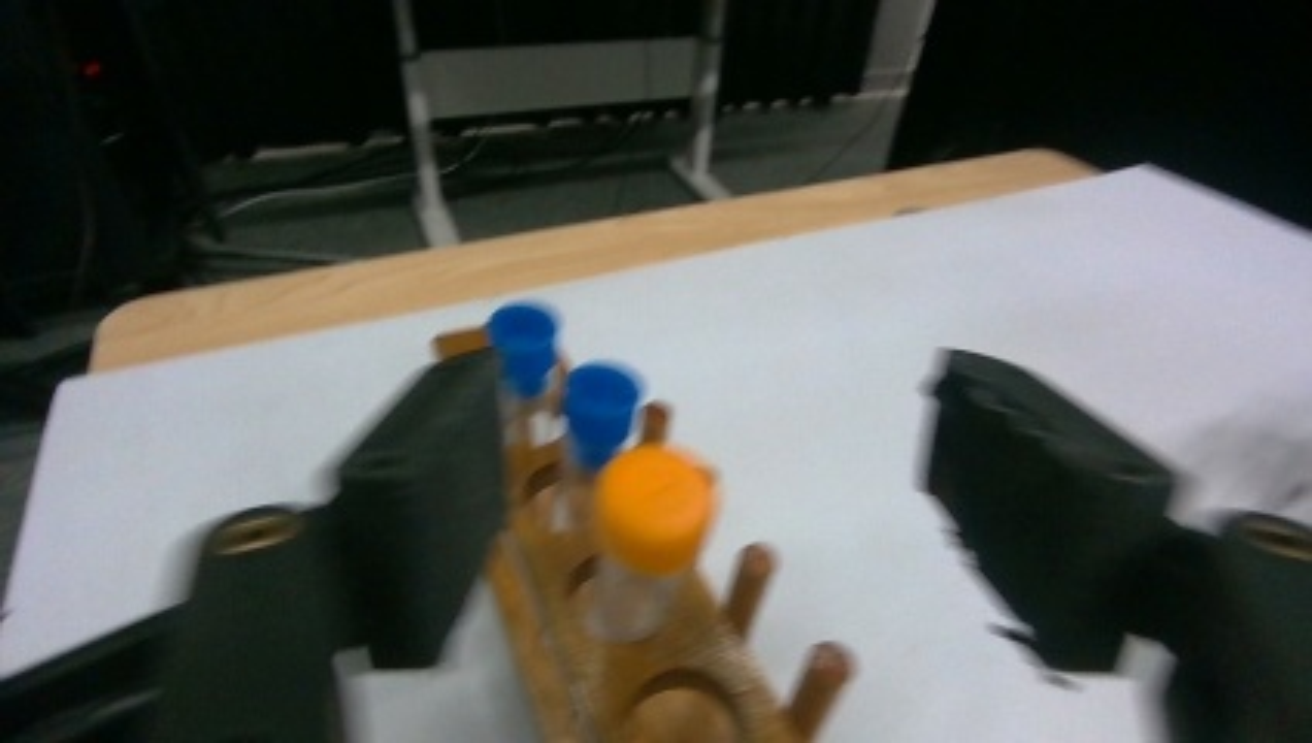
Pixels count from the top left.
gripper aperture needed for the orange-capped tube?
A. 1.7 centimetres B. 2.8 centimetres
A
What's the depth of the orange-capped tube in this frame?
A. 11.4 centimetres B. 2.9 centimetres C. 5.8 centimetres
A
